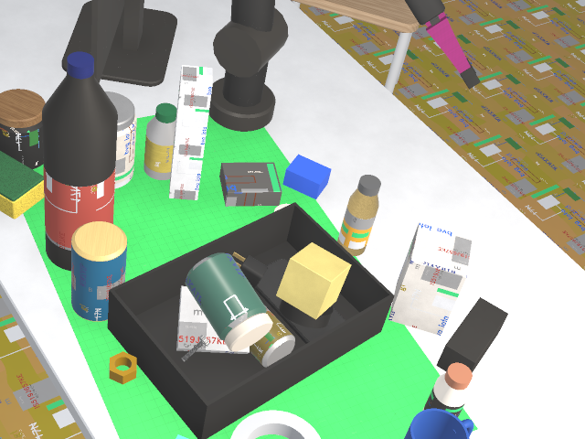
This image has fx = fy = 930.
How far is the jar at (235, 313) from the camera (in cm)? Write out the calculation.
True size ≈ 11.9 cm
Edge pixels: (201, 260), (255, 342)
Size in the image = √((255 − 201)² + (342 − 260)²) = 98 px
Distance = focal length × true size / size in the image = 930 × 11.9 / 98 = 112.9 cm
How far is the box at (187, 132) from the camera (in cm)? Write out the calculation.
True size ≈ 4.1 cm
Edge pixels: (174, 131), (204, 134)
Size in the image = √((204 − 174)² + (134 − 131)²) = 30 px
Distance = focal length × true size / size in the image = 930 × 4.1 / 30 = 127.1 cm
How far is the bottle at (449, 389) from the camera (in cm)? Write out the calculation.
True size ≈ 4.0 cm
Edge pixels: (435, 383), (467, 398)
Size in the image = √((467 − 435)² + (398 − 383)²) = 35 px
Distance = focal length × true size / size in the image = 930 × 4.0 / 35 = 106.3 cm
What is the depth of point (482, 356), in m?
1.227
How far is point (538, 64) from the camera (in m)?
3.387
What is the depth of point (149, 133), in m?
1.336
